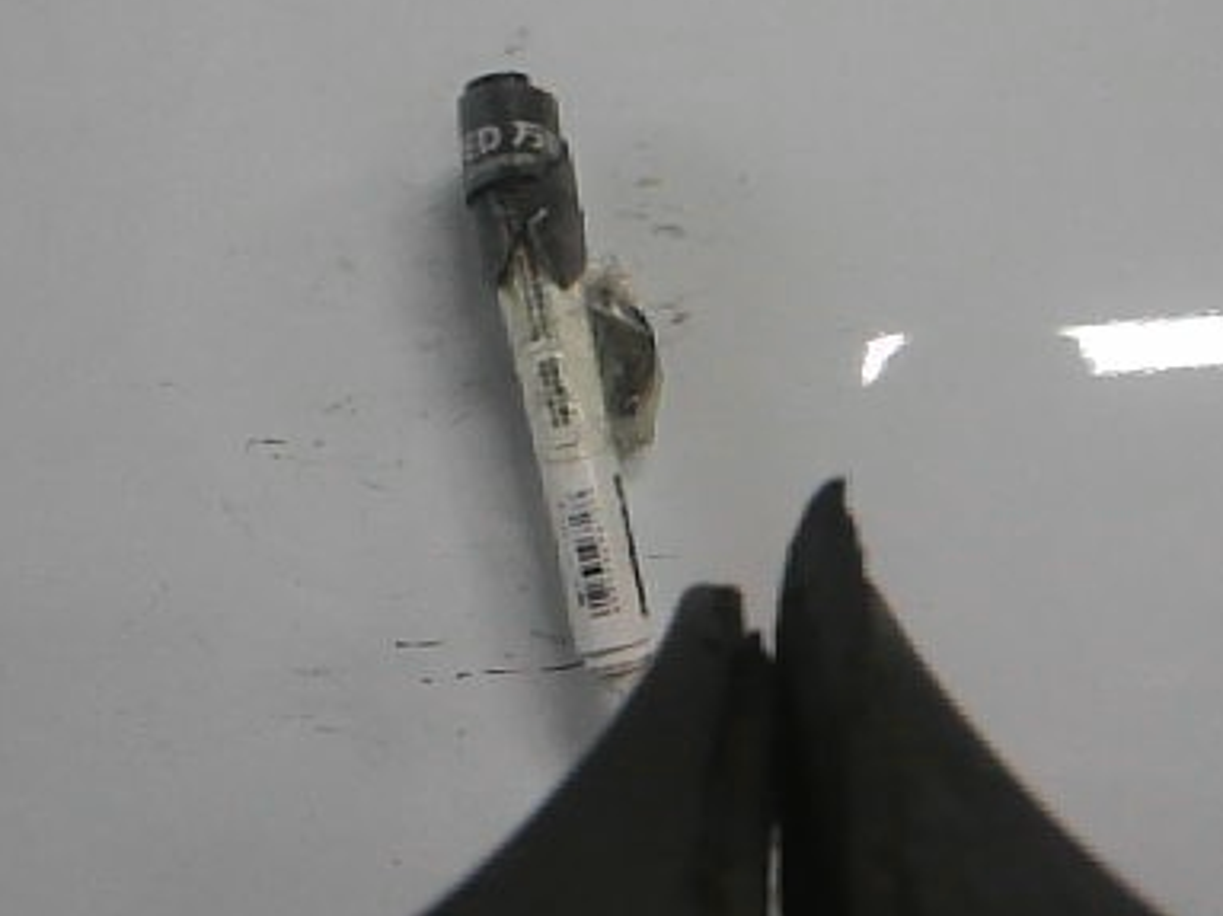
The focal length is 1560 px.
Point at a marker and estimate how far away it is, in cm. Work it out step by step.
Location: (512, 151)
Edge pixels: (497, 73), (617, 674)
Span in pixels = √((617 − 497)² + (674 − 73)²) = 613 px
Actual span ≈ 11.7 cm
Distance = focal length × actual span ÷ span in pixels = 1560 × 11.7 ÷ 613 = 29.8 cm
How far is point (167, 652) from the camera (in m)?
0.318
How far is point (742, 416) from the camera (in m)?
0.326
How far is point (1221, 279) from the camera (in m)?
0.329
